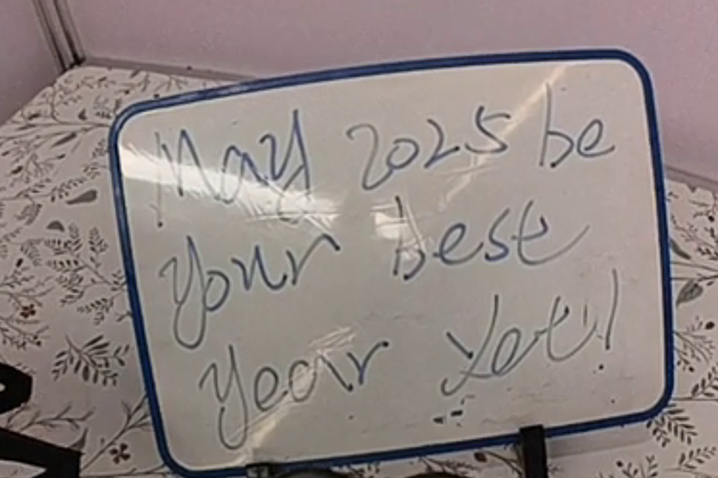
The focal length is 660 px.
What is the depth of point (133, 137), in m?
0.33
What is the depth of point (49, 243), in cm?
52.4
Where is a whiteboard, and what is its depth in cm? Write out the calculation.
Position in the image: (401, 259)
Opposite edges: (373, 66), (422, 452)
Size in the image = sqrt((422 - 373)^2 + (452 - 66)^2) = 389 px
Real size ≈ 20.8 cm
Depth = focal length * real size / size in the image = 660 * 20.8 / 389 = 35.3 cm
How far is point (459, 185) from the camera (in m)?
0.33
